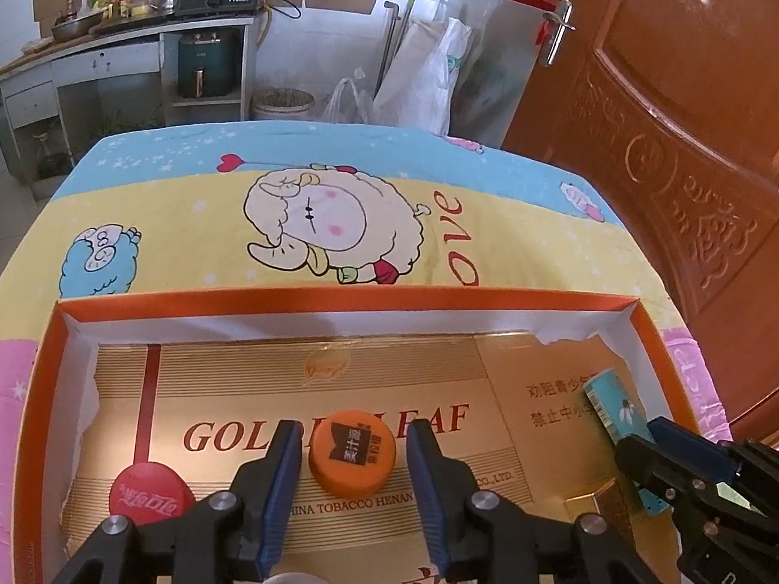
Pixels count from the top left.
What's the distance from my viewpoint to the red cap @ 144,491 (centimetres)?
I'd say 9.5 centimetres.
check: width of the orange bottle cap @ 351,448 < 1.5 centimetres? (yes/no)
no
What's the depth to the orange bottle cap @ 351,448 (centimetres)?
That's 11.8 centimetres.
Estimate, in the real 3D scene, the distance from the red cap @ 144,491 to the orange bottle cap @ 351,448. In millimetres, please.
Just about 70 millimetres.
